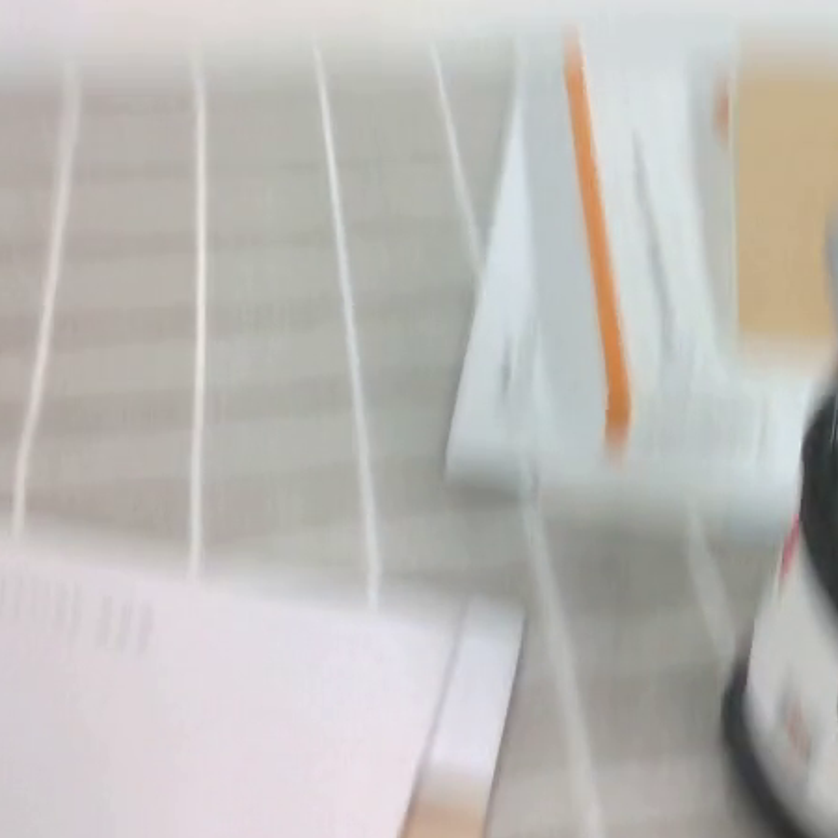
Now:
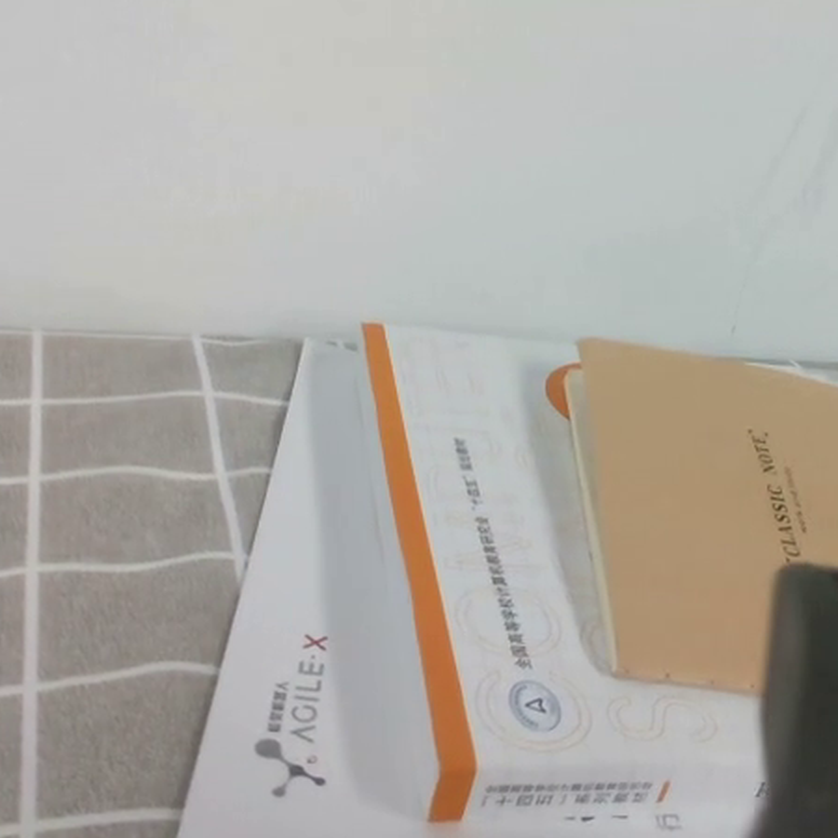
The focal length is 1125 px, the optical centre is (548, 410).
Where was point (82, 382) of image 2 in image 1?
[358, 126]
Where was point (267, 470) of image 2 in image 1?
[493, 192]
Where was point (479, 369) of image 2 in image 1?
[657, 102]
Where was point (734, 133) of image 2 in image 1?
out of view
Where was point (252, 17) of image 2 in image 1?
out of view
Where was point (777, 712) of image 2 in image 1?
on the gripper
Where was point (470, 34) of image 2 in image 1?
out of view
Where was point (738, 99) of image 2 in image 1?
out of view
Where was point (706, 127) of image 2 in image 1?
out of view
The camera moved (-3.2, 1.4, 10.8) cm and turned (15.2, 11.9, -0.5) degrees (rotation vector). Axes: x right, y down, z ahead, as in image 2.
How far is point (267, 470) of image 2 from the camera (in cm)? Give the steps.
Same point in image 1: (493, 192)
Lens distortion: small
Without the rotation = (493, 192) rotated by (-15.2, -11.9, 0.5) degrees = (255, 491)
Disparity in y = 491 − 470 = 21 px
Pixels from centre = 491 − 410 = 81 px
Depth = (focal length × move down − pixels from centre × move ahead) / disparity = (1125 × 1.4 − 81 × 10.8) / 21 = (1575 − 874.8) / 21 = 700.2 / 21 = 33.3 cm
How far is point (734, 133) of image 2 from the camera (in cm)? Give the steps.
Same point in image 1: out of view, so can't triangulate
Depth ≈ 42.1 cm
